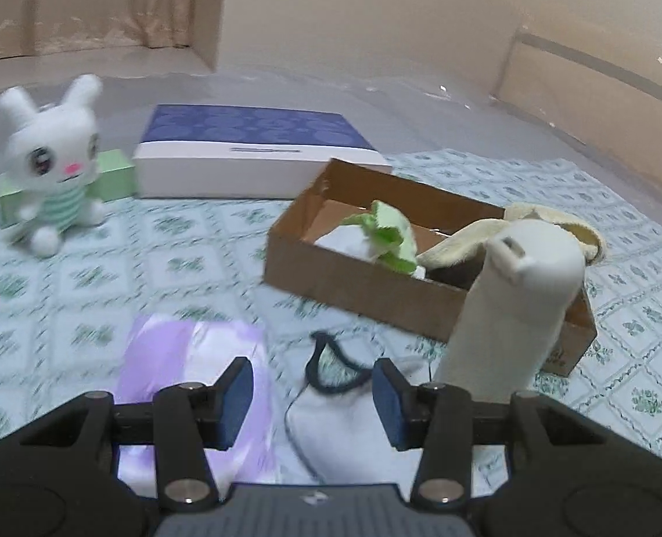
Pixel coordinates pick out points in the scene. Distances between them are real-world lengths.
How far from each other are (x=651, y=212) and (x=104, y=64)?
5.889 ft

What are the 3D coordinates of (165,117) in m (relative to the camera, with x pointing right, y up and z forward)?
(-0.266, 0.244, 0.634)

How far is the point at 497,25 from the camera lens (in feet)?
4.914

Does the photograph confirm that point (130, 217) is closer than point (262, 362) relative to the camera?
No

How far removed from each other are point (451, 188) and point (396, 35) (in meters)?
0.964

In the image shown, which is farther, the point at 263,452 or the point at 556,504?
the point at 263,452

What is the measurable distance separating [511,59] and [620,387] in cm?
166.7

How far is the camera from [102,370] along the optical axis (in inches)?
11.94

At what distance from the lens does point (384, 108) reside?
1097 mm

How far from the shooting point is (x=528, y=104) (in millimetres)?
1566

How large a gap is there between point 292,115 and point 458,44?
112.1 cm

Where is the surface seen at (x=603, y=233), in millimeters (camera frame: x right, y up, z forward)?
(526, 65, 715)

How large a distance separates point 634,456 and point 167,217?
1.721ft

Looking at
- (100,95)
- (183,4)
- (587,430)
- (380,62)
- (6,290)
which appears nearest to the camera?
(587,430)

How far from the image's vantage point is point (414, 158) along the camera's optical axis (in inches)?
31.99

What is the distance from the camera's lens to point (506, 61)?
1.621 m

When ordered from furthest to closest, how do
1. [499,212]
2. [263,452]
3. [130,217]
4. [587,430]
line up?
[499,212] → [130,217] → [263,452] → [587,430]

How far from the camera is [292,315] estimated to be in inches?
15.91

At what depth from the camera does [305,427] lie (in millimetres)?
290

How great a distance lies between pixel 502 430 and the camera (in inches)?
3.61

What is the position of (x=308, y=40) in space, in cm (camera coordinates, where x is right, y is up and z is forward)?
(-6.9, 73.8, 126.9)

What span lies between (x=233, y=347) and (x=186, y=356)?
1.22 inches

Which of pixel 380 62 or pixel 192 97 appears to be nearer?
pixel 192 97
